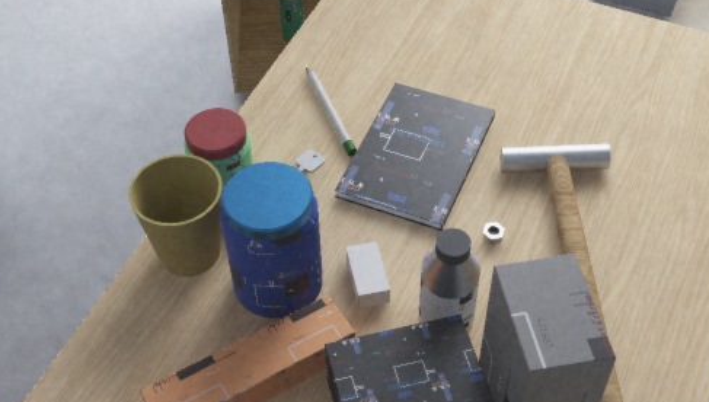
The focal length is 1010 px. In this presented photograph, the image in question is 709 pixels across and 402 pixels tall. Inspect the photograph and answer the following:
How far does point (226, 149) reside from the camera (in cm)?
96.2

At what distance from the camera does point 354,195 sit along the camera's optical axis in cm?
104.1

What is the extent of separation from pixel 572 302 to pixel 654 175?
0.357 meters

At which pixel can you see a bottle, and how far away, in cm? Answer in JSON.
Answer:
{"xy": [449, 278], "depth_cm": 87.4}

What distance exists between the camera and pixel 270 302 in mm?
932

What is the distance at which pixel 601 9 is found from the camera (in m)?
1.236

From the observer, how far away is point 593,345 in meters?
0.736

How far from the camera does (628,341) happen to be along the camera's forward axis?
940 mm

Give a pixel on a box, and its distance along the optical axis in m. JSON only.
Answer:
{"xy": [243, 373], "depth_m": 0.881}

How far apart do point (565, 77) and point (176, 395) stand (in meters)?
0.580

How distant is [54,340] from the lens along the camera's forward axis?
1831 millimetres

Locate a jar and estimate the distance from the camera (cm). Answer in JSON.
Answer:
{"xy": [272, 238], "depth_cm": 86.3}

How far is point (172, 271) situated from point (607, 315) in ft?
1.376

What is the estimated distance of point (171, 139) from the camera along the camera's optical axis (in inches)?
84.53

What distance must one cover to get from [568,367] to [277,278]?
28.7 cm

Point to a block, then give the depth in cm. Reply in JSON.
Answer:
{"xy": [367, 274], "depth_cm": 96.5}

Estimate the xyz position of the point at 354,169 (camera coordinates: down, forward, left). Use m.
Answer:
(-0.033, 1.063, 0.000)

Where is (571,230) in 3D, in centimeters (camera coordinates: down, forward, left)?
(2.9, 99.0, -21.0)
